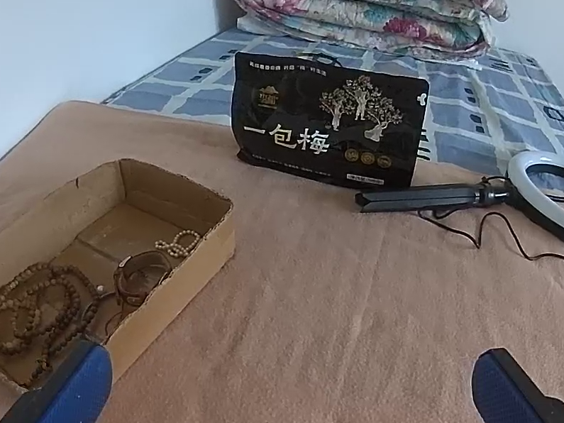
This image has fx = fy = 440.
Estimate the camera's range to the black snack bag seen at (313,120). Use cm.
Maybe 52 cm.

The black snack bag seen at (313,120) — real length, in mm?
Estimated 234 mm.

